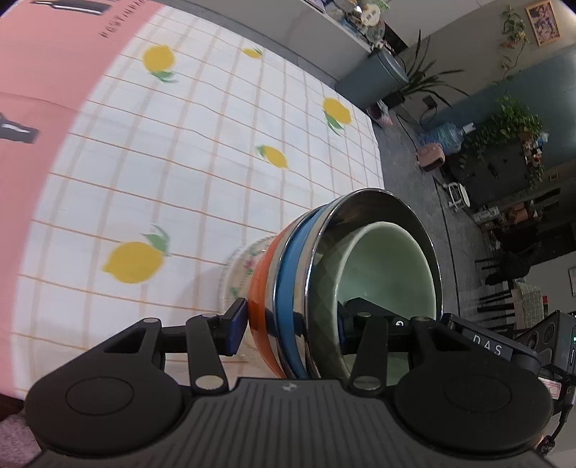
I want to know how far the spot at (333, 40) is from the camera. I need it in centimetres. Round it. Roughly 120 centimetres.
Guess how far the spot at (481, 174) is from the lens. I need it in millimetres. 2228 millimetres, roughly.
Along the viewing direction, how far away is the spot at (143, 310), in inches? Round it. I'd say 8 inches.
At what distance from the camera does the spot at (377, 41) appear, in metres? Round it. 1.30 metres, roughly.
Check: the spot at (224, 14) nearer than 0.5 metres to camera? No
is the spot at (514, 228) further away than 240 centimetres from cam Yes
